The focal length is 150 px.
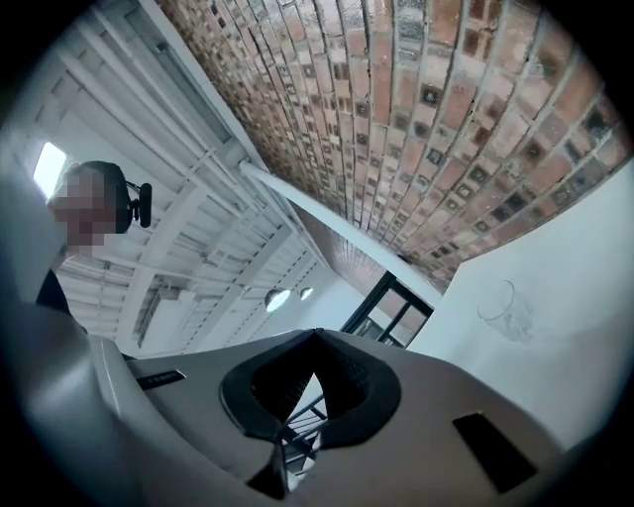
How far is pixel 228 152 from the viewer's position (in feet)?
4.247

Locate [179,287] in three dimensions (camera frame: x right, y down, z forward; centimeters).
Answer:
(-228.2, 57.0, 193.7)

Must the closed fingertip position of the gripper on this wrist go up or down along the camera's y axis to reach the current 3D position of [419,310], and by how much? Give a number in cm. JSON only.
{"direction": "down", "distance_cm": 33.4}

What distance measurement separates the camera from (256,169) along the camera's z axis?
47.52 inches

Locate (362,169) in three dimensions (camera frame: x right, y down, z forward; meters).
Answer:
(0.201, -0.377, 0.609)

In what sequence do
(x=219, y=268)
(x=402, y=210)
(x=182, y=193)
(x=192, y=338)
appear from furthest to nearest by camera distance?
(x=192, y=338) → (x=219, y=268) → (x=182, y=193) → (x=402, y=210)

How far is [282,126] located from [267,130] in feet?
0.668

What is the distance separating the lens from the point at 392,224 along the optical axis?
77.4 cm

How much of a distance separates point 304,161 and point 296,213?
57.82 inches

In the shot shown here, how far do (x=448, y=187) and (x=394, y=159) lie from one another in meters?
0.205

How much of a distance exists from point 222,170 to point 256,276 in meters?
2.363

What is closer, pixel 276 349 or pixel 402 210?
pixel 276 349

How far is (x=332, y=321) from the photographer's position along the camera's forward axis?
15.385 feet

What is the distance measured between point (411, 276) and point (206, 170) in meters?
1.985

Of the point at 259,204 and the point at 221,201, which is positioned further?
the point at 259,204

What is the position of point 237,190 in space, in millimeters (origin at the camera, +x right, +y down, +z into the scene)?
(-934, -734, 1553)

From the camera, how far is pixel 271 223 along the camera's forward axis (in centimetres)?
304.1

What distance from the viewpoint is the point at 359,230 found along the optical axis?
86.3 centimetres

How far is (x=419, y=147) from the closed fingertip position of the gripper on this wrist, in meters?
0.535

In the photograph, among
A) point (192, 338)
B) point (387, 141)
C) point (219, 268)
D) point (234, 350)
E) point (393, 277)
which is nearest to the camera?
point (234, 350)

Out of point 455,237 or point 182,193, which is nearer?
point 455,237

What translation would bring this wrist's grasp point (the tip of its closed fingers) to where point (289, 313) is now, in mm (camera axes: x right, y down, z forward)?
(-962, 2062, 4908)

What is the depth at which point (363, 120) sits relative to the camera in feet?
1.283

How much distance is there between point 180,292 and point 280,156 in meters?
2.387

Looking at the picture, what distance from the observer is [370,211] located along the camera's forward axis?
0.840 metres

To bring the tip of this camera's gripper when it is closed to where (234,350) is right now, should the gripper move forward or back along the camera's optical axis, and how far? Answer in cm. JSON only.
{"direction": "back", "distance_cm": 3.8}

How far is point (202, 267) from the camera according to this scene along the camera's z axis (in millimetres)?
1950
